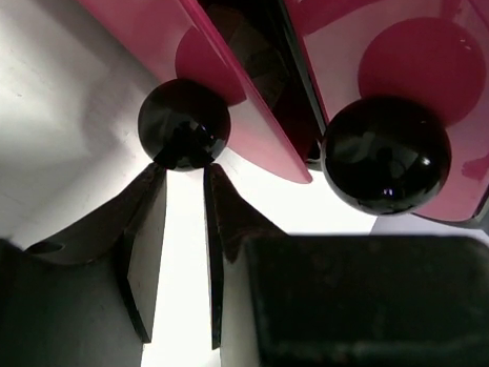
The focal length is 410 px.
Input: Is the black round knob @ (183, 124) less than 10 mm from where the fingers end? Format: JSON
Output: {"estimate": false}
